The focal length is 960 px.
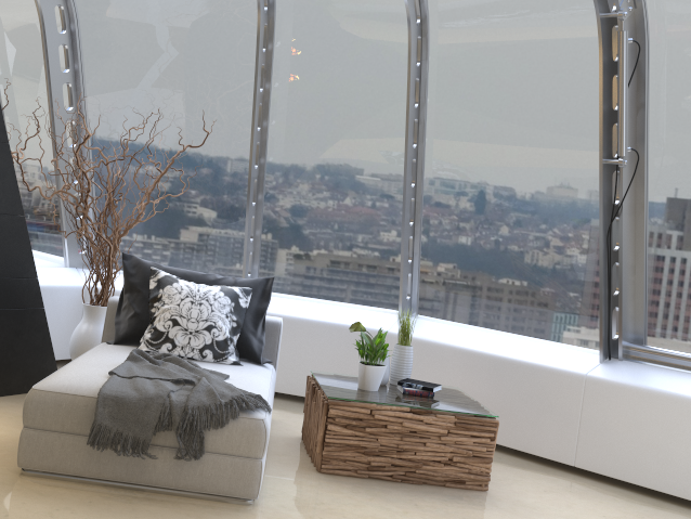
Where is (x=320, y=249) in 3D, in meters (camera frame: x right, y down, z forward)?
(-0.20, -0.08, 7.58)

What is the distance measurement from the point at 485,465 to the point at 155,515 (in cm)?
201

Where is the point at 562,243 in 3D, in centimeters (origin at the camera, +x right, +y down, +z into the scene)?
(146, -11, 662)

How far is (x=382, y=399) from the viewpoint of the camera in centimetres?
542

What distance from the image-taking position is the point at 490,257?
23.1ft

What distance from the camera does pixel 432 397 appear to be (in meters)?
5.73

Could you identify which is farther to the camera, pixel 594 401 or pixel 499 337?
pixel 499 337

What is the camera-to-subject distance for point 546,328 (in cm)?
686

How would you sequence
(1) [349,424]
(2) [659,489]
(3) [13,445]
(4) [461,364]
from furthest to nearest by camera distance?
(4) [461,364]
(2) [659,489]
(1) [349,424]
(3) [13,445]

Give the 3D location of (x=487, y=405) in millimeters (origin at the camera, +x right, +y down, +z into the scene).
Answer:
(944, 973, 6552)

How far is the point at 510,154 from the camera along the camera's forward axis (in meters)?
6.72

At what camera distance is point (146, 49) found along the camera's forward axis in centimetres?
730

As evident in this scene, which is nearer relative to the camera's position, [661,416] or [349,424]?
[349,424]

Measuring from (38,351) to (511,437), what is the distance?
124 inches

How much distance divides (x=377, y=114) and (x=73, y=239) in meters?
2.67

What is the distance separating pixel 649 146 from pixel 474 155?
49.7 inches

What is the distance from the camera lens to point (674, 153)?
19.7 ft

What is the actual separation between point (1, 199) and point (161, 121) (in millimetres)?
1959

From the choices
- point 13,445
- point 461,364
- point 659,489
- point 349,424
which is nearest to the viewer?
point 13,445

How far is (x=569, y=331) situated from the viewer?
6751 mm

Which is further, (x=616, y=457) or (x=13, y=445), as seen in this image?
(x=616, y=457)

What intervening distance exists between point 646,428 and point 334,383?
186 cm

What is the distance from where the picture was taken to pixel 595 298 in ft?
21.5
